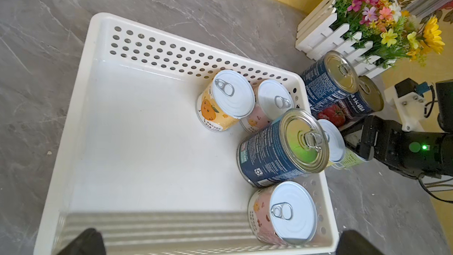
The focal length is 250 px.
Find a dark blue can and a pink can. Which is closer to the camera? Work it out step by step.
Dark blue can: at (331, 78), depth ~ 43.5 cm
Pink can: at (282, 206), depth ~ 33.0 cm
Compare the depths: 33.0 < 43.5
Closer: pink can
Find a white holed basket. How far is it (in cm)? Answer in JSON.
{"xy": [147, 181], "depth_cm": 32.4}
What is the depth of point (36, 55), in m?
0.325
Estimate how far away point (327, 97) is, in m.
0.457
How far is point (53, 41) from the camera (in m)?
0.343
